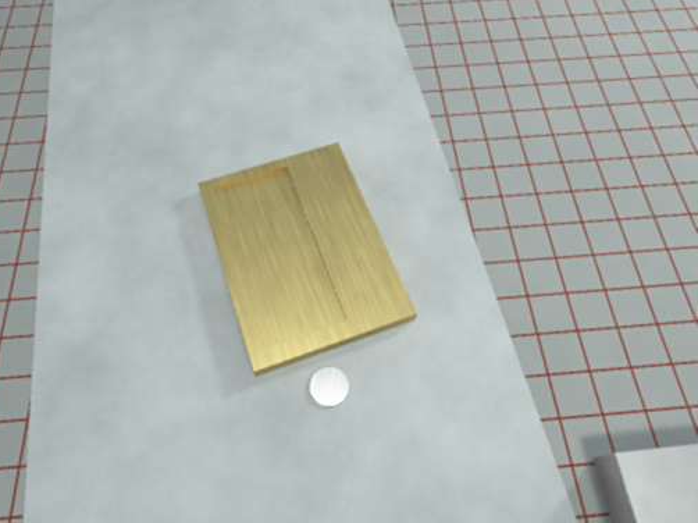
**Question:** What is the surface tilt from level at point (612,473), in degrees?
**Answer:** Around 90 degrees.

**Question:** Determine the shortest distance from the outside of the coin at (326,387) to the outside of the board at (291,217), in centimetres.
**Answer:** Around 0.9 cm.

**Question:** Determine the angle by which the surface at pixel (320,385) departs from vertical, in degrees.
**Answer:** Around 90 degrees.

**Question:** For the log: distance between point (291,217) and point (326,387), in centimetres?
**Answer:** Around 11.0 cm.

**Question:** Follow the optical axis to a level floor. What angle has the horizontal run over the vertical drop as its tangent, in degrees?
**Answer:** Around 26 degrees.

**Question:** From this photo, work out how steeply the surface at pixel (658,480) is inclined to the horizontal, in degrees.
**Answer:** Around 0 degrees.

